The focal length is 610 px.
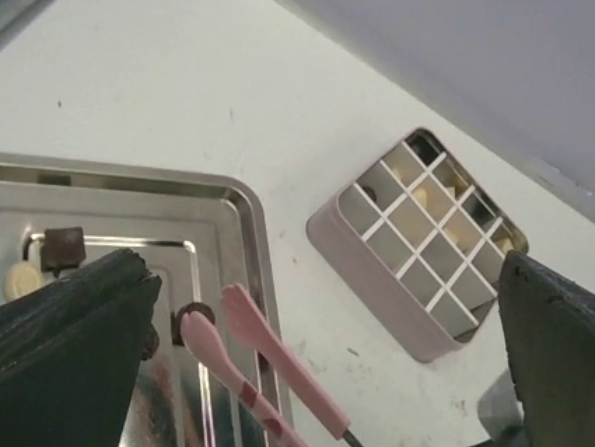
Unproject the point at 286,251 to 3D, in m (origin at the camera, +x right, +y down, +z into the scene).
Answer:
(-0.009, 0.025, 0.566)

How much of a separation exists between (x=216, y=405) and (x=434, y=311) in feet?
0.743

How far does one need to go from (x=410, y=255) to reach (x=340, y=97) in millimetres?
224

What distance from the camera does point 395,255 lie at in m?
0.562

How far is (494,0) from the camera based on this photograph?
0.657 m

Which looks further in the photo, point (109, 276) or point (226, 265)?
point (226, 265)

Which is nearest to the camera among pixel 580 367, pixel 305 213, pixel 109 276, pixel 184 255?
pixel 580 367

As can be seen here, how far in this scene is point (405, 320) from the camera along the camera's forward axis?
21.87 inches

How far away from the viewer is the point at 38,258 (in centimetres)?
46.4

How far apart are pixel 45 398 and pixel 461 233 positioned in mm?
550

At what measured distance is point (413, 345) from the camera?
22.34 inches

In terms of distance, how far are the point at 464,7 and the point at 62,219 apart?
488 mm

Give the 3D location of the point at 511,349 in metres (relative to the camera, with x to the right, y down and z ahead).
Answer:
(0.048, 0.028, 0.135)

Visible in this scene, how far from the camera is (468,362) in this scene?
0.604 meters

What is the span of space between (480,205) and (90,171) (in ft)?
1.290

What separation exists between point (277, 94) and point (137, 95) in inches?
5.97

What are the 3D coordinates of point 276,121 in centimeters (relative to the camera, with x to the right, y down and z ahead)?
(-2.1, -10.7, 63.0)

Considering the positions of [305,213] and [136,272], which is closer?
[136,272]

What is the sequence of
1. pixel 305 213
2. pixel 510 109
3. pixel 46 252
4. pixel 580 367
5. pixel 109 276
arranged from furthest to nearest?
pixel 510 109 > pixel 305 213 > pixel 46 252 > pixel 109 276 > pixel 580 367

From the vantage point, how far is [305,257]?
57.3 centimetres

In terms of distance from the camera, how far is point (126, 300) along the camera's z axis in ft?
0.444

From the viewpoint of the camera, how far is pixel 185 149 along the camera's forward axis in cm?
56.4

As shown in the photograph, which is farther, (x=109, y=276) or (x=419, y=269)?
(x=419, y=269)
